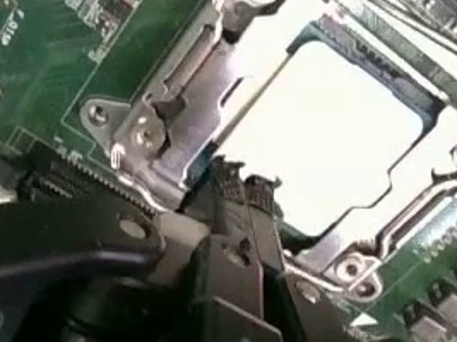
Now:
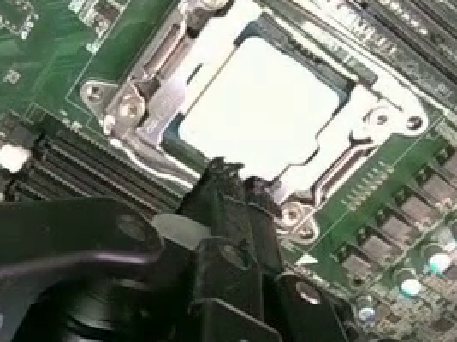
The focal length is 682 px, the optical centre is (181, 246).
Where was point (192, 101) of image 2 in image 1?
[228, 126]
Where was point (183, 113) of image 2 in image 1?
[217, 142]
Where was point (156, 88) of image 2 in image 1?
[181, 108]
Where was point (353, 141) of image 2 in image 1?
[436, 177]
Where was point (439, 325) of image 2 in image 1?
out of view
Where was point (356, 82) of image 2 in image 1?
[445, 102]
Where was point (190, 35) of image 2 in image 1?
[228, 39]
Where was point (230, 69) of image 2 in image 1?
[279, 84]
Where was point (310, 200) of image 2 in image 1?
[375, 251]
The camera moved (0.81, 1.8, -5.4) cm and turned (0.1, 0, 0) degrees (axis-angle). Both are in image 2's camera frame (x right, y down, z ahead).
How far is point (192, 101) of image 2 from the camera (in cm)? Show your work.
Same point in image 1: (228, 126)
Lens distortion: small
Corrected for the turn = (228, 126) rotated by (-0.1, 0, 0) degrees = (228, 127)
Disparity in x = 228 - 192 = 36 px
Pixels from centre = 228 - 181 = 47 px
Depth = (focal length * move right - pixels from centre * move ahead) / disparity = (682 * 0.81 - 47 * (-5.4)) / 36 = (552.42 - (-253.8)) / 36 = 806.22 / 36 = 22.4 cm
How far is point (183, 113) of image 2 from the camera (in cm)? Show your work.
Same point in image 1: (217, 142)
Lens distortion: small
Corrected for the turn = (217, 142) rotated by (-0.1, 0, 0) degrees = (217, 143)
Disparity in x = 217 - 183 = 34 px
Pixels from centre = 217 - 181 = 36 px
Depth = (focal length * move right - pixels from centre * move ahead) / disparity = (682 * 0.81 - 36 * (-5.4)) / 34 = (552.42 - (-194.4)) / 34 = 746.82 / 34 = 22.0 cm
